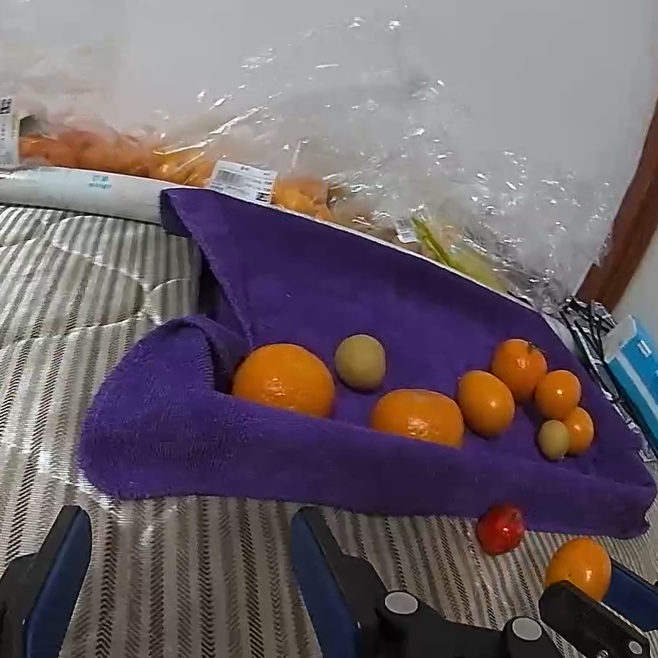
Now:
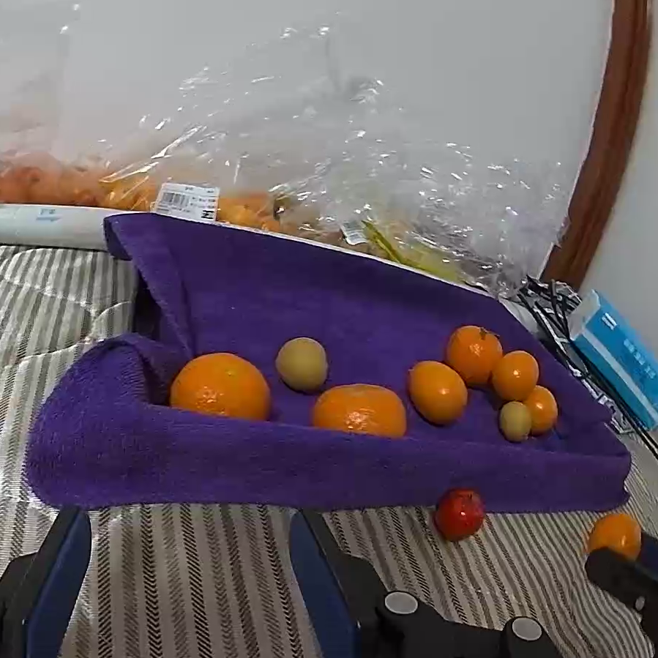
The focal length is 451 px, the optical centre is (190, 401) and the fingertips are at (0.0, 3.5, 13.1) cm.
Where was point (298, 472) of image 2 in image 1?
[359, 475]
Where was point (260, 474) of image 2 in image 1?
[322, 474]
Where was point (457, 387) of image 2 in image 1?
[506, 400]
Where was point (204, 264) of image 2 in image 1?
[265, 248]
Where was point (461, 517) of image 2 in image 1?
[503, 533]
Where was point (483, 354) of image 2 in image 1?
[528, 369]
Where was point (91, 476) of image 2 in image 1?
[150, 464]
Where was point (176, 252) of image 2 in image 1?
[237, 232]
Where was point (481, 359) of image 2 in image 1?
[527, 374]
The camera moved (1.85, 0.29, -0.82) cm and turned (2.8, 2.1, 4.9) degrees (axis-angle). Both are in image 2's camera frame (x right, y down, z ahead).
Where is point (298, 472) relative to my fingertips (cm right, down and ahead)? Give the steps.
Same point in image 1: (359, 475)
Lens distortion: too large to triangulate
Estimated depth: about 16.7 cm
Right of the camera: about 4.2 cm
Down from the camera: about 2.7 cm
From the fingertips = (right, down, depth) - fingertips = (4.2, 2.7, 16.7) - (0.0, 3.5, 13.1) = (4.2, -0.8, 3.6) cm
Between the fingers? no
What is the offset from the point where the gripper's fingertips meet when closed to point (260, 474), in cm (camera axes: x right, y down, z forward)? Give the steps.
Same point in image 1: (322, 474)
Lens distortion: too large to triangulate
Estimated depth: about 16.7 cm
Right of the camera = (x - centre x) * depth / focal length = (260 - 190) * 16.7 / 451 = 2.6 cm
Down from the camera = (y - centre y) * depth / focal length = (474 - 401) * 16.7 / 451 = 2.7 cm
From the fingertips = (right, down, depth) - fingertips = (2.6, 2.7, 16.7) - (0.0, 3.5, 13.1) = (2.6, -0.8, 3.6) cm
Between the fingers? no
